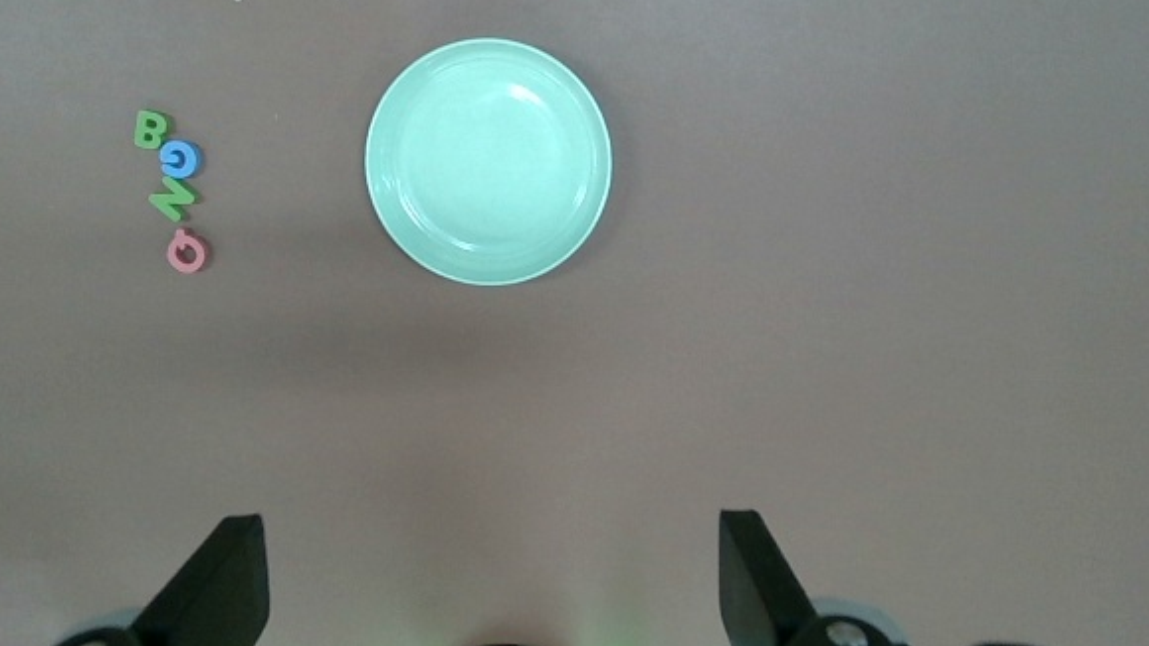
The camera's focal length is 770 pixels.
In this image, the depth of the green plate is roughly 63.5 cm.
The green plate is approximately 20.0 cm in width.
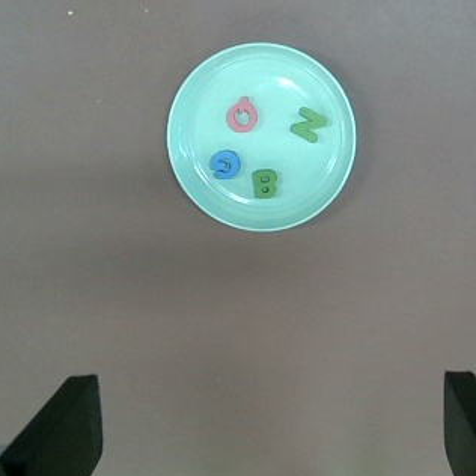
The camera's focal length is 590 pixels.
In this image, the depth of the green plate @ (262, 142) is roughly 63.5 cm.
